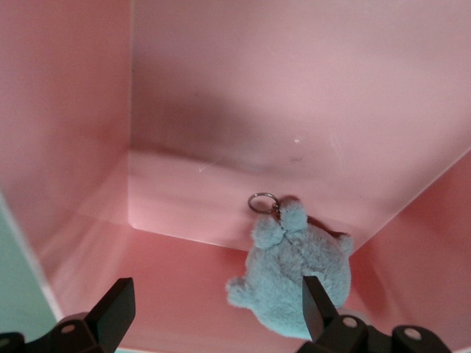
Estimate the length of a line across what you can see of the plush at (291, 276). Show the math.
Physical size ≈ 8.9 cm
Edges: (261, 323), (322, 228)
Size in the image = √((322 − 261)² + (323 − 228)²) = 113 px
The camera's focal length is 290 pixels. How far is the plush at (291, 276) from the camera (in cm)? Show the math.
Distance from the camera = focal length × physical size / size in the image = 290 × 8.9 / 113 = 22.8 cm
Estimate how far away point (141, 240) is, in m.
0.270
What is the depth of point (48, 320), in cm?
43.5
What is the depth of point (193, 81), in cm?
16.4
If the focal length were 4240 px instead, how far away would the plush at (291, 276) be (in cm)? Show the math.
Distance from the camera = focal length × physical size / size in the image = 4240 × 8.9 / 113 = 333.9 cm
